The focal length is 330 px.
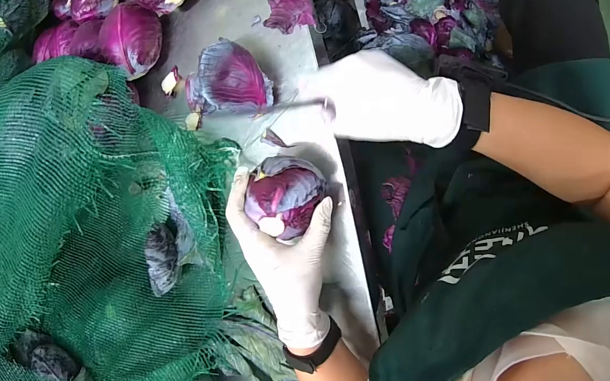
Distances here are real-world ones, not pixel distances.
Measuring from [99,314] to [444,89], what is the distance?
22.46 inches

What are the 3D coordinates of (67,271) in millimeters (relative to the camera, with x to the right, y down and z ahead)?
(-440, 150, 481)

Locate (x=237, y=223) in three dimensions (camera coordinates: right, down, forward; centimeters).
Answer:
(-6.4, 3.1, 30.8)

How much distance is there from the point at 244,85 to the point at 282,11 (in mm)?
105

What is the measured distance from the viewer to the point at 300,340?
0.31 meters

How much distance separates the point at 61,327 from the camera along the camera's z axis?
43.6cm

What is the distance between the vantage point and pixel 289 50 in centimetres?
36.2

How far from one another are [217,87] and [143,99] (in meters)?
0.16

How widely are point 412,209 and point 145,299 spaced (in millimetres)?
433

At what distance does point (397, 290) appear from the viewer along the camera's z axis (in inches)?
17.55

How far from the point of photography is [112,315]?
43.6cm

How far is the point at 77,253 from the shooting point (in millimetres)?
499

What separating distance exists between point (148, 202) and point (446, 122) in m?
0.45

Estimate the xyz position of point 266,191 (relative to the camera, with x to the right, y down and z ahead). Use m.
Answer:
(-0.035, 0.001, 0.303)

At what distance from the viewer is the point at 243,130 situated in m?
0.41

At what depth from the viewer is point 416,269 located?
42.9cm

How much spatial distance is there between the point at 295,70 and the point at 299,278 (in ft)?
0.76

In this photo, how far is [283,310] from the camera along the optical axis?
1.007 ft
